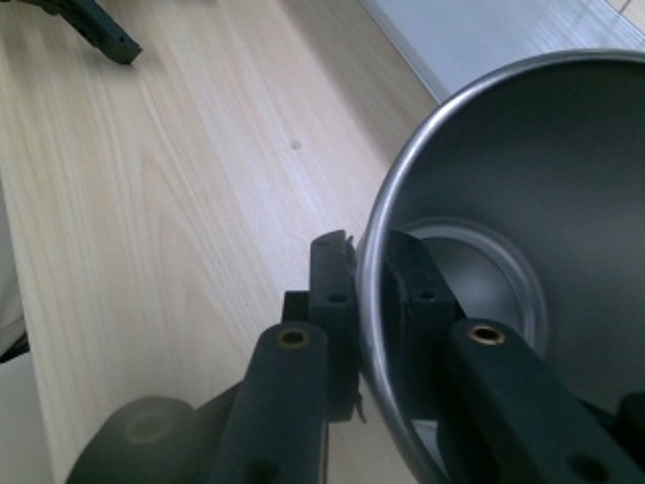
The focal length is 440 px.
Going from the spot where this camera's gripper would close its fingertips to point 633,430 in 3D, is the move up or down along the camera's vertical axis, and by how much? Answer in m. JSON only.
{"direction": "down", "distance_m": 0.018}

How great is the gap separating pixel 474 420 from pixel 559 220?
0.121 metres

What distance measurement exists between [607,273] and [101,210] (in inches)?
8.82

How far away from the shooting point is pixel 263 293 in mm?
207

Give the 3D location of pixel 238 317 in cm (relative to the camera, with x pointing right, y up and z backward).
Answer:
(-3.8, -3.5, -20.1)

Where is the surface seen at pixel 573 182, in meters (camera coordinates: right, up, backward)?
(0.083, 0.020, -0.144)

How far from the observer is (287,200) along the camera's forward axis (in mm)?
231

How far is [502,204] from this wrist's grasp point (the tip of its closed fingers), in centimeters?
8.0

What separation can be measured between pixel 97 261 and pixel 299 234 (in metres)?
0.098

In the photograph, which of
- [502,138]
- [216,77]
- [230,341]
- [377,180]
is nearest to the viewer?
[502,138]

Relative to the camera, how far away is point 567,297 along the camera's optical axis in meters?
0.165

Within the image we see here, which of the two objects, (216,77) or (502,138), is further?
(216,77)

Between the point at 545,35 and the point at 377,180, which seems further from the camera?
the point at 545,35

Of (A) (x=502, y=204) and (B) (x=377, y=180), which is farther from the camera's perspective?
(B) (x=377, y=180)

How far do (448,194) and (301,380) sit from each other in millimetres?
118

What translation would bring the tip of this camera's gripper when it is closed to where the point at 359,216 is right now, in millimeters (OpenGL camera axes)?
(10, 20, -116)

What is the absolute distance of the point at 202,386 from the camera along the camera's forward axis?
0.187m

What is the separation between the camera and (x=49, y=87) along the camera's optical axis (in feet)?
0.842

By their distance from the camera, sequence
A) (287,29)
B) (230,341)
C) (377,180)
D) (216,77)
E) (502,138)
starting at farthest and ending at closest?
1. (287,29)
2. (216,77)
3. (377,180)
4. (230,341)
5. (502,138)

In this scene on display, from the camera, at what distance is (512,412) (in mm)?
54

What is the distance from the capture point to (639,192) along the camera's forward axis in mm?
130

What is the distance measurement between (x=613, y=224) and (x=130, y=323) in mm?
195

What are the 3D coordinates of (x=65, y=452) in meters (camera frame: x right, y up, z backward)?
(-0.102, -0.083, -0.172)

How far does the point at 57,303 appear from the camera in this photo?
0.651 feet

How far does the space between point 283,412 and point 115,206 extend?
0.653ft

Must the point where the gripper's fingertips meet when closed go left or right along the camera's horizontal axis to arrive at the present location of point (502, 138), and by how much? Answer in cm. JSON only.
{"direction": "right", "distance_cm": 4.5}

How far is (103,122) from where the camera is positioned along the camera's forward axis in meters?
0.248
